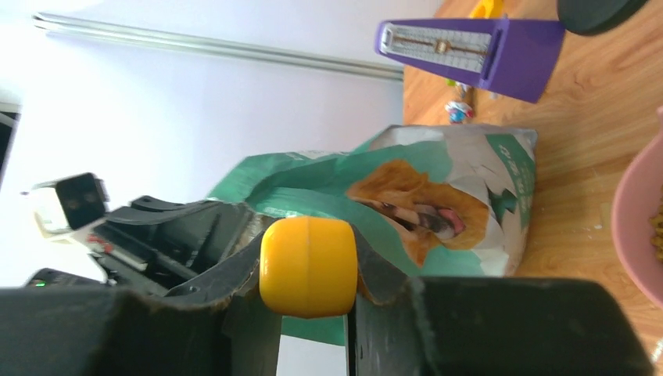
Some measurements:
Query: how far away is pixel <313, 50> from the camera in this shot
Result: ~35.5 in
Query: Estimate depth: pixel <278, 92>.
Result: ~35.8 in
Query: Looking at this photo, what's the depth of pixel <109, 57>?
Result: ~33.5 in
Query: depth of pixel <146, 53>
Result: ~34.2 in
